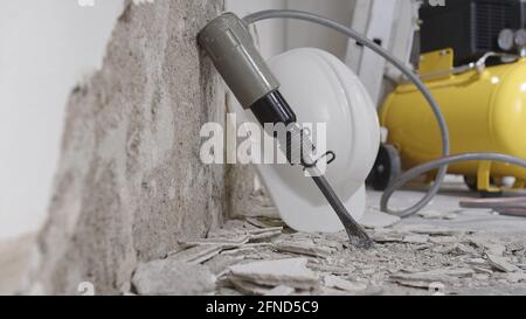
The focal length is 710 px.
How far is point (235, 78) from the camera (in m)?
0.959
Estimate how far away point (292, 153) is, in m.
0.995
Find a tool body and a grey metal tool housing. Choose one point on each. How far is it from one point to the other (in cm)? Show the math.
Tool body: pixel (268, 102), depth ≈ 96.5 cm
Grey metal tool housing: pixel (237, 59), depth ≈ 94.9 cm
Difference across the image ≈ 7.0 cm
Depth difference = 96.5 - 94.9 = 1.6 cm
Distance = √(difference across the image² + depth difference²) = √(7.0² + 1.6²) = 7.2 cm
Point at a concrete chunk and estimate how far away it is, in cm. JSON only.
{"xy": [277, 274], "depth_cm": 77.9}
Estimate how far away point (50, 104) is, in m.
0.704
